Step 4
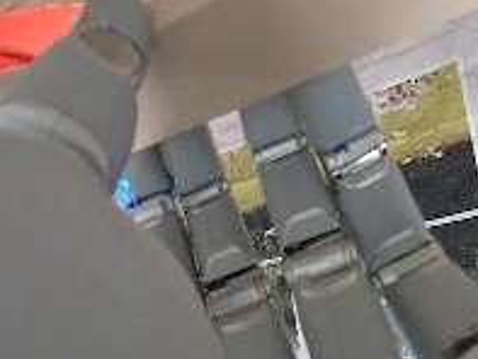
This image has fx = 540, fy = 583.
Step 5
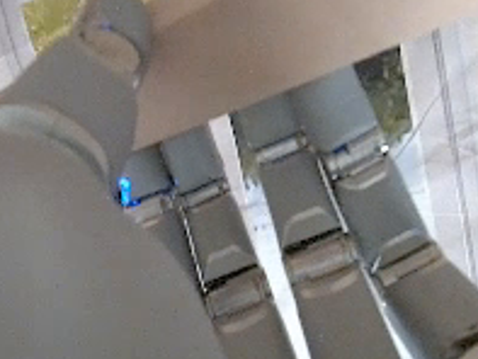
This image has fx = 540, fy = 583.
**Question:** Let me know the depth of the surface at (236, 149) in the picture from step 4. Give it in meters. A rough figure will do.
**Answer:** 0.63

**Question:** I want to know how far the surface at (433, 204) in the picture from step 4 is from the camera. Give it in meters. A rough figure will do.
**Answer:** 0.52

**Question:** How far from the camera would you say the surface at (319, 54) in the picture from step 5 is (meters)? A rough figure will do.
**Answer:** 0.13

